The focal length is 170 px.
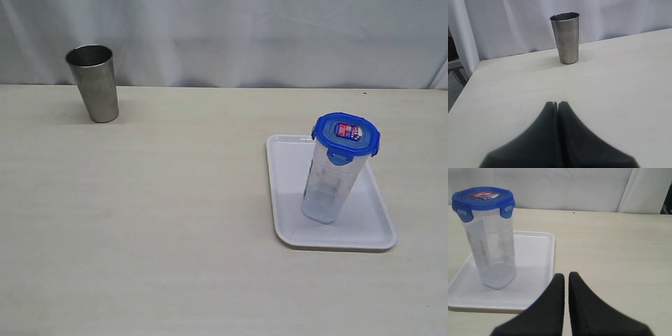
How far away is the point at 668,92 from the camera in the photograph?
0.379 metres

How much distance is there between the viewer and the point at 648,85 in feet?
1.341

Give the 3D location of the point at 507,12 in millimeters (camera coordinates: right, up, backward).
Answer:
(-177, 218, -595)

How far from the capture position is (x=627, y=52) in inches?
22.04

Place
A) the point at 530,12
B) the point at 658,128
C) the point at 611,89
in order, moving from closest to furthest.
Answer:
1. the point at 658,128
2. the point at 611,89
3. the point at 530,12

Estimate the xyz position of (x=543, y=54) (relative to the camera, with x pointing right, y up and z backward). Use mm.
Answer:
(-61, 79, -640)

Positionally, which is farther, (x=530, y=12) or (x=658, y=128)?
(x=530, y=12)

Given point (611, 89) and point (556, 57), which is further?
point (556, 57)

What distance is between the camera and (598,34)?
0.682m

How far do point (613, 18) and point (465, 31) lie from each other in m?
0.526

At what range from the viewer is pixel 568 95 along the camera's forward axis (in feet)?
1.381

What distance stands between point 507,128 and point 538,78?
0.609 feet

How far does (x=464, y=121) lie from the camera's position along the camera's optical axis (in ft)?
1.307

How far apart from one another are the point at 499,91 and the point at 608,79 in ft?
0.980

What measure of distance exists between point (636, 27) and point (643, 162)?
0.556 meters

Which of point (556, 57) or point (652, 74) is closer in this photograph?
point (652, 74)

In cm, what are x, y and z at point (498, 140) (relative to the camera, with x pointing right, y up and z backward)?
(-11.7, -12.6, -33.6)

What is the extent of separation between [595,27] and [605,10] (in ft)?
0.229

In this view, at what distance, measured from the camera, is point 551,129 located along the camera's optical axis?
8.0 centimetres

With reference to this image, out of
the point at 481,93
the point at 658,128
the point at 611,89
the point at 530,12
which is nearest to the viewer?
the point at 658,128

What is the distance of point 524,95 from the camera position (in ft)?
1.470

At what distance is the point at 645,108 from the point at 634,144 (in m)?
0.095

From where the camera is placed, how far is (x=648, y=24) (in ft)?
2.231
